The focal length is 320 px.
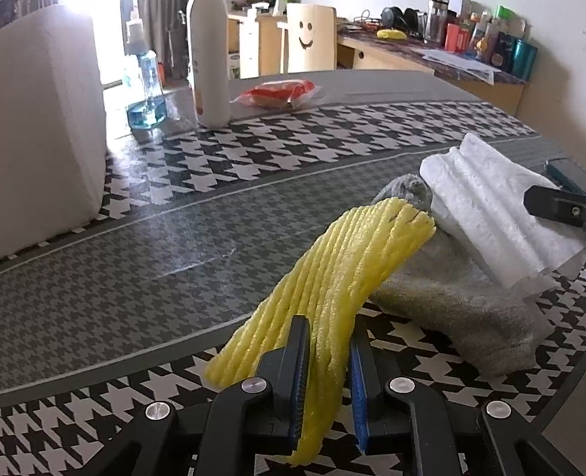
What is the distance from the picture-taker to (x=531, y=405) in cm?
10.9

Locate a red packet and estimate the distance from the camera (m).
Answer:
(280, 90), 0.332 m

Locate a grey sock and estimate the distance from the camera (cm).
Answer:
(457, 311), 12.8 cm

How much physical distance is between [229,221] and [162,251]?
0.158ft

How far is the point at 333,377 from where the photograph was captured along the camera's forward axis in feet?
0.329

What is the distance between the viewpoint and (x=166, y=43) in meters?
2.685

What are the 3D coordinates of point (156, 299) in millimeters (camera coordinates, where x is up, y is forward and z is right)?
(-33, 160, -76)

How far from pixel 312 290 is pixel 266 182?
131mm

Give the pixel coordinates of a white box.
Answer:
(10, 131)

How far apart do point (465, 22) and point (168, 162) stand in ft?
3.969

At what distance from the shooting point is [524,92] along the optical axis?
2.754 ft

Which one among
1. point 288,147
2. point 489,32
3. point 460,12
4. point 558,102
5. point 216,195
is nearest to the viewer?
point 216,195

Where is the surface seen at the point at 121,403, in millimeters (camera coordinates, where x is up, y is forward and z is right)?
(-75, 117, -82)

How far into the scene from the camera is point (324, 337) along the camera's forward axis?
0.110m

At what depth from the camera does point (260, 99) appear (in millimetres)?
341

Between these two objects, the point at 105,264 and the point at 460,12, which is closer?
the point at 105,264

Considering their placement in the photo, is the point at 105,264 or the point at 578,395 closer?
the point at 578,395

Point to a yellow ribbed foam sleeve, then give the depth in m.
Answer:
[324, 275], 0.129 m

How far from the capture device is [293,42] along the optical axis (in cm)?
110.4

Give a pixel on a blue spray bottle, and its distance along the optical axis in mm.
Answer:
(144,90), 294 mm

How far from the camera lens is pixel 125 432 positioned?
0.058m

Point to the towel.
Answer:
[483, 204]

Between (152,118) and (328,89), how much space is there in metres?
0.238
